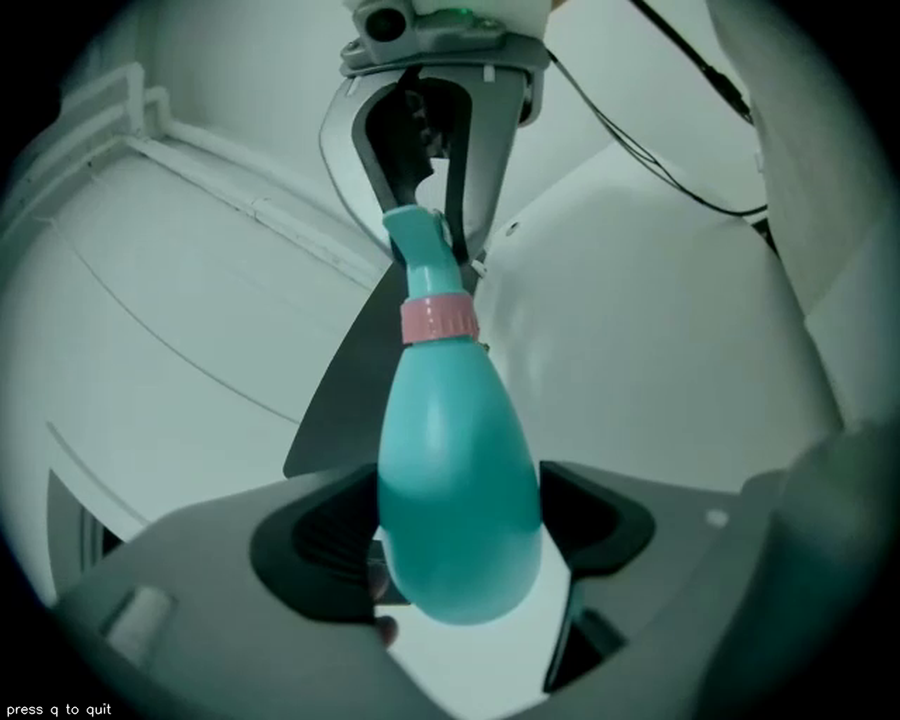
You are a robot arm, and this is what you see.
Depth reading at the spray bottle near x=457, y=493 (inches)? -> Roughly 3 in.
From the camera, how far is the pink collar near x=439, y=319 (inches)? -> Roughly 4 in.
